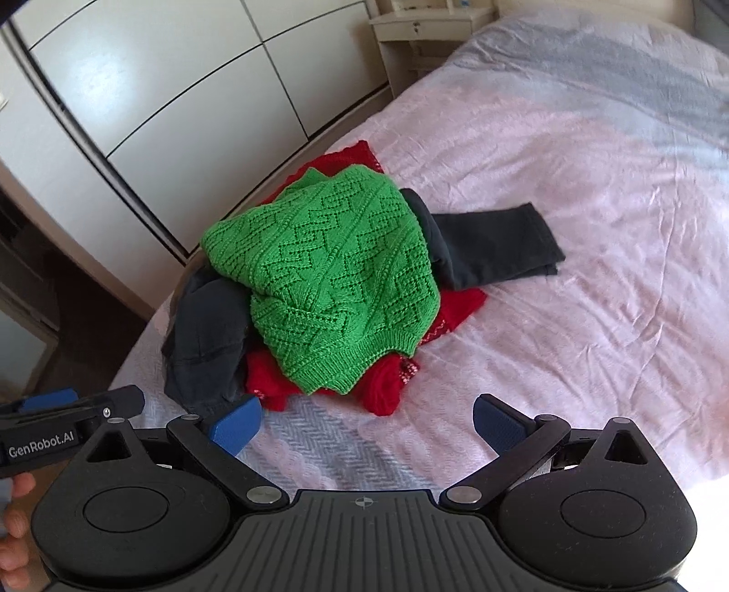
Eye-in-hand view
<question>Report the depth value at the point at column 247, row 388. (Unit: inches) Roughly is fine.</question>
<answer>14</answer>
<question>From where the camera sits, does the point at column 171, row 435 lie nearer than the point at column 406, row 474?</question>
<answer>Yes</answer>
<question>Which lies at the greater depth: the point at column 557, row 81 or the point at column 406, row 197?</question>
<answer>point at column 557, row 81</answer>
<question>Which one is farther, camera-wise: the point at column 507, row 482 or the point at column 161, row 186?</question>
<answer>point at column 161, row 186</answer>
<question>How much distance lies between the point at column 507, row 482 and the point at column 406, row 197, point to point? (Unit: inches) Roughly is fine.</question>
<answer>17</answer>
